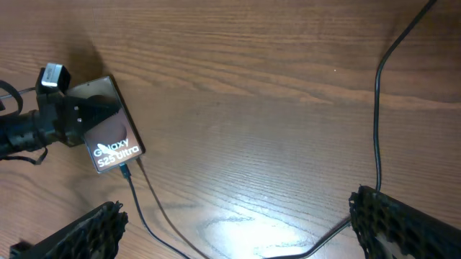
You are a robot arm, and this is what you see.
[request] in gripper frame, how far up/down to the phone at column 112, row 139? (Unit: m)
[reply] You'd move 0.112 m down.
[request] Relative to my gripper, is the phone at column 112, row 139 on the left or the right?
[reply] I'd say left.
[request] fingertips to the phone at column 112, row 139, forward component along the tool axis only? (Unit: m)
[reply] 0.281 m in the pointing direction.
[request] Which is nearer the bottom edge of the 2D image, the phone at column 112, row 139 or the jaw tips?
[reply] The jaw tips are closer to the bottom edge than the phone at column 112, row 139.
